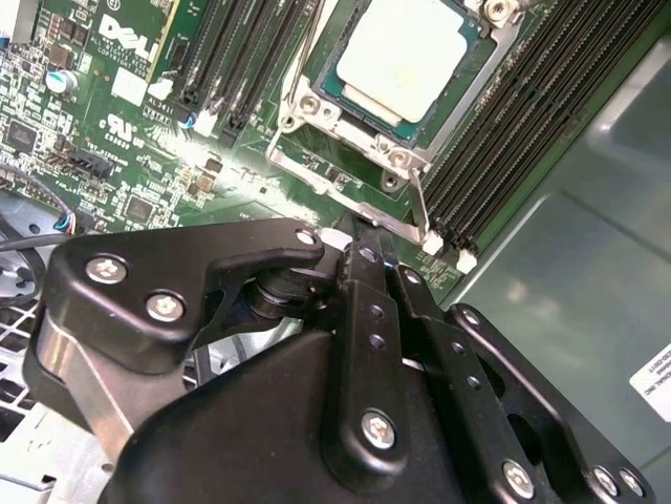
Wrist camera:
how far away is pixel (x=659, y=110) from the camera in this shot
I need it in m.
About 0.16 meters
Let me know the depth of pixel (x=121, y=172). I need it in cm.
About 20 centimeters
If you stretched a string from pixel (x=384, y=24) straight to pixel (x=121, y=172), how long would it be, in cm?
About 14 centimeters
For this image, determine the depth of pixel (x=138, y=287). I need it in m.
About 0.07 meters
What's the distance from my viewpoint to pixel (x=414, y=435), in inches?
About 3 inches
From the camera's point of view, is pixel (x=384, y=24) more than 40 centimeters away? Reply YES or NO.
NO
